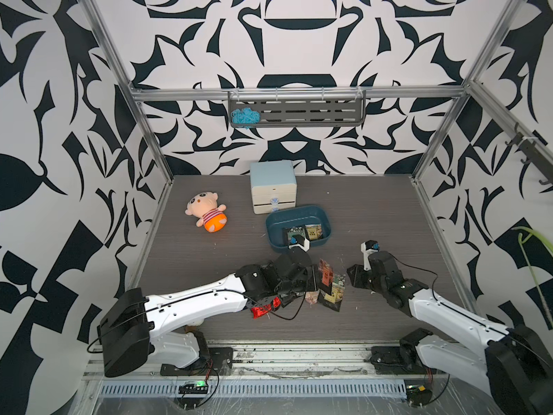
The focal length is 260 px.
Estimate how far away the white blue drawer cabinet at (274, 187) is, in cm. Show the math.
Edges: (252, 189), (296, 185)
True size ≈ 16.6 cm
Size in the image = √((296 − 252)² + (189 − 185)²) = 44 px
Distance from the camera = focal length × true size / size in the image = 260 × 16.6 / 44 = 98.1 cm
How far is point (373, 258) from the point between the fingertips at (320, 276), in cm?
15.6
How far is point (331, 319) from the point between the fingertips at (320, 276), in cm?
18.7
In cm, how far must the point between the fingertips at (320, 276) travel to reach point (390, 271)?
18.9
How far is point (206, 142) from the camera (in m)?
1.13
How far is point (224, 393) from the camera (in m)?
0.71
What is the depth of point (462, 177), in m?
0.96
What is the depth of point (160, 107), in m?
0.99
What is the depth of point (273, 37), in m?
0.81
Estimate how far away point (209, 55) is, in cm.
85.5
